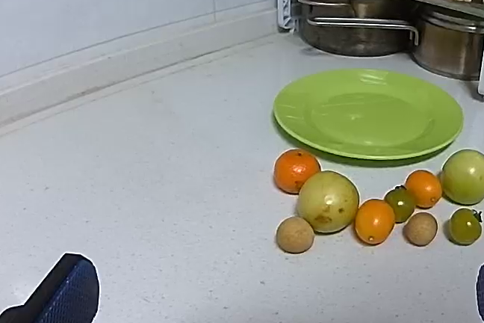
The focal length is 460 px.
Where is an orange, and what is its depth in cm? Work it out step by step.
Position in the image: (296, 170)
Edge pixels: (276, 187), (309, 153)
Size in the image = √((309 − 276)² + (187 − 153)²) = 47 px
True size ≈ 4.3 cm
Distance = focal length × true size ÷ size in the image = 460 × 4.3 ÷ 47 = 42.1 cm
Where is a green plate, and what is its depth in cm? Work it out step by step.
Position in the image: (368, 116)
Edge pixels: (272, 108), (463, 121)
Size in the image = √((463 − 272)² + (121 − 108)²) = 191 px
True size ≈ 22.0 cm
Distance = focal length × true size ÷ size in the image = 460 × 22.0 ÷ 191 = 53.0 cm
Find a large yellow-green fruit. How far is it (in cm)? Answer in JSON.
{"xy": [327, 202], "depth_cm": 35.4}
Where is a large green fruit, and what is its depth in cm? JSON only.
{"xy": [467, 176], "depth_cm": 38.5}
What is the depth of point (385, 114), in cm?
54.7
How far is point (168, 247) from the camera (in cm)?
36.0
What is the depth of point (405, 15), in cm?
70.4
